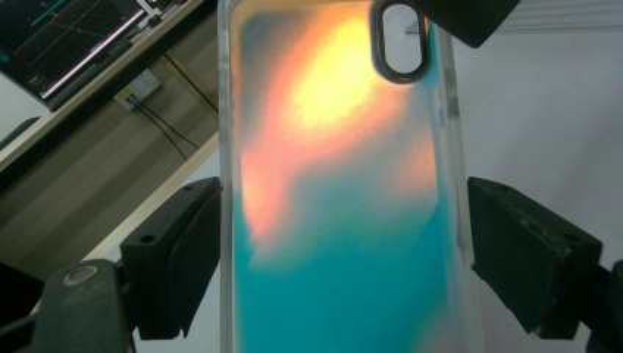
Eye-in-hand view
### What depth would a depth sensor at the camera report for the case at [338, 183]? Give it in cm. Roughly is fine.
about 9 centimeters

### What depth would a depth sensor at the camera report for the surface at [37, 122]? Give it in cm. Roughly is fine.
about 126 centimeters

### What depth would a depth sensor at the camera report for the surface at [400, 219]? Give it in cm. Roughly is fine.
about 9 centimeters

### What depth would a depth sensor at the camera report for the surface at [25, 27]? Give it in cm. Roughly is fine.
about 129 centimeters

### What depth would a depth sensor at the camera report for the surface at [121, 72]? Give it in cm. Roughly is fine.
about 121 centimeters

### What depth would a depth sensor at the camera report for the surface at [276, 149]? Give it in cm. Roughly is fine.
about 9 centimeters

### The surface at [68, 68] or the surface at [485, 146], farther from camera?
the surface at [68, 68]

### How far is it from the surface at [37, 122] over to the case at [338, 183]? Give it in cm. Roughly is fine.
about 163 centimeters

